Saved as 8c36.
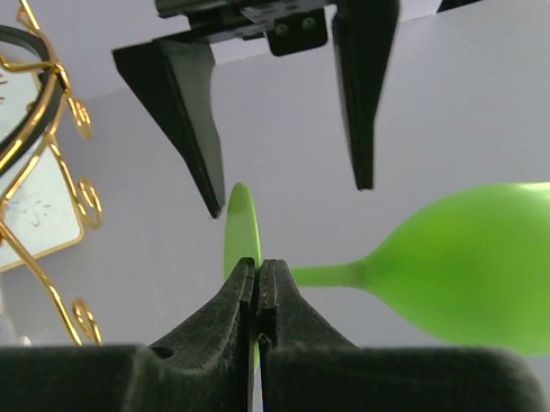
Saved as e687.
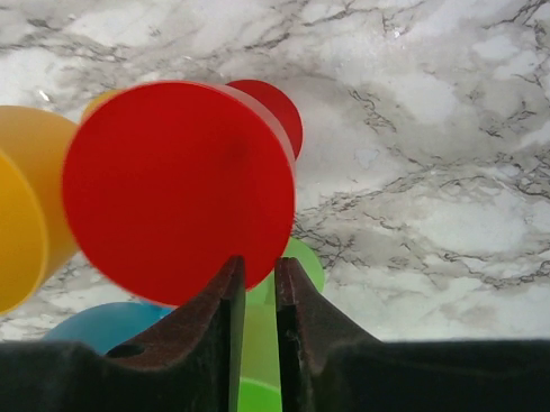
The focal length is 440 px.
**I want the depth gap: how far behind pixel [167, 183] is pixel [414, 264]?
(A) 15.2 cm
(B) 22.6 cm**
A

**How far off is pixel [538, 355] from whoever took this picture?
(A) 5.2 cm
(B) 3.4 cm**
B

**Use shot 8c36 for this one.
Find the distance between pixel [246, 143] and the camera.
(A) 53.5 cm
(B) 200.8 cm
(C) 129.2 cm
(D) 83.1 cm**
D

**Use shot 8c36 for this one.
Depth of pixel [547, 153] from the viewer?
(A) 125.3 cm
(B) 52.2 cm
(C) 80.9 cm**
C

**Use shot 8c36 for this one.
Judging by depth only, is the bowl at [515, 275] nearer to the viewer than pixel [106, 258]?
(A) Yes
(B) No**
A

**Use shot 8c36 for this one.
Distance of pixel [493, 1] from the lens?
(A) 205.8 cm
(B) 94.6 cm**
B

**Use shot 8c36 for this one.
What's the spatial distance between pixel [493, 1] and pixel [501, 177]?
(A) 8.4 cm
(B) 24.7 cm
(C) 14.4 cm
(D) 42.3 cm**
D

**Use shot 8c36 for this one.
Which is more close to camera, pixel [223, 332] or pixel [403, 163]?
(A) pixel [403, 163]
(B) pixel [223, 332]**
B

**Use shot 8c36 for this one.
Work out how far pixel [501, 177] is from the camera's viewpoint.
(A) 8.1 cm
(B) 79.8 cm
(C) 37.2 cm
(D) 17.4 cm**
B

